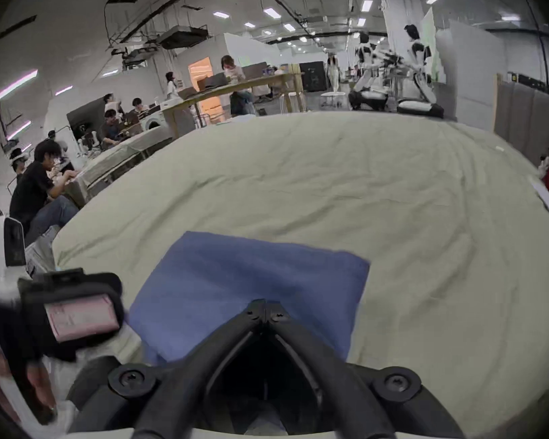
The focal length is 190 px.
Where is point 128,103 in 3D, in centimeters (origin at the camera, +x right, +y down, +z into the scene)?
(-494.2, -395.7, 441.4)

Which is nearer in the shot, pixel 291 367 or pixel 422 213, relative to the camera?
pixel 291 367

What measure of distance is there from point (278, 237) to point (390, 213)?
0.170 meters

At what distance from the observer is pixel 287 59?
5589 mm

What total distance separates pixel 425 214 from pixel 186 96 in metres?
2.806

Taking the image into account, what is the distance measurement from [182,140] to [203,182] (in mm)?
768

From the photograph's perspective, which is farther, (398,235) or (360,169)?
(360,169)

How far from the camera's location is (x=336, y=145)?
1.574ft

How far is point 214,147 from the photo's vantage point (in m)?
0.675

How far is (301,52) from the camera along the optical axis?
5.306 metres

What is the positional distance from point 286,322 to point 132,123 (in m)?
3.524

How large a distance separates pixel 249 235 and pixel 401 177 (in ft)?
1.006

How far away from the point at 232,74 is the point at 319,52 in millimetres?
5599

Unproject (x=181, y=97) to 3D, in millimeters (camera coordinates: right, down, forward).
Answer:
(-1273, -1673, 2073)

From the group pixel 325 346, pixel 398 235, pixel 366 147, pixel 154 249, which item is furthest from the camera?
pixel 366 147

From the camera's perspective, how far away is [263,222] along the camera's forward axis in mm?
288

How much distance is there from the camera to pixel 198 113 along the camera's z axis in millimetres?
2482

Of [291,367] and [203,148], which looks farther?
[203,148]

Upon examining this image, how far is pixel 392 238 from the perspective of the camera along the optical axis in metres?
0.218

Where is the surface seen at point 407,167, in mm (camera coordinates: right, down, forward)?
(290, -111, 342)

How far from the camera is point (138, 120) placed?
224.1 centimetres

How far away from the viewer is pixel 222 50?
4.657m

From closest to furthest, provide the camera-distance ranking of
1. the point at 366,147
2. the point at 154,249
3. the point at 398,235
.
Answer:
the point at 398,235 < the point at 154,249 < the point at 366,147
